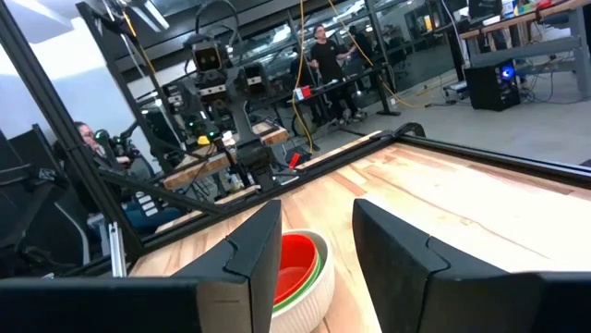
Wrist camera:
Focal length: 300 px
### How deep is the off-white bowl @ (298, 318) relative to the fingertips, in the gripper's pointing direction?
0.125 m

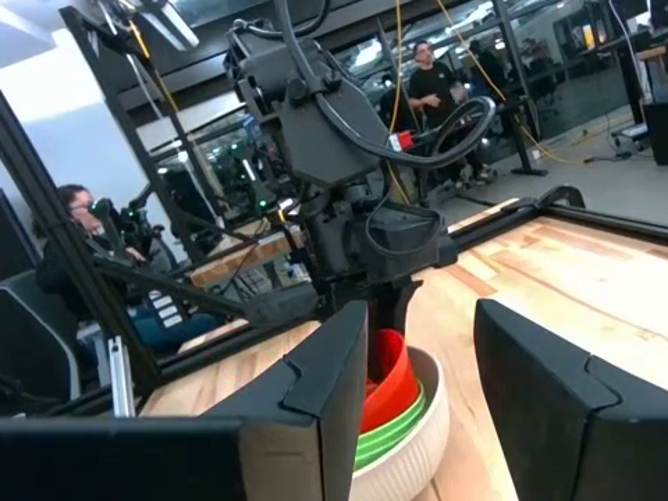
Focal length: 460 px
### How deep is the green bowl @ (380, 439) relative to the fingertips, in the gripper's pointing direction?
0.141 m

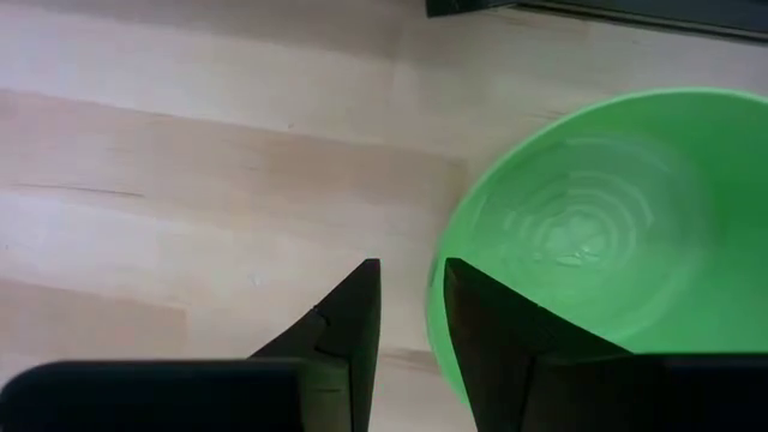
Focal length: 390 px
### How deep is the bright green bowl @ (612, 220) relative to the fingertips, in the gripper's pointing direction?
0.032 m

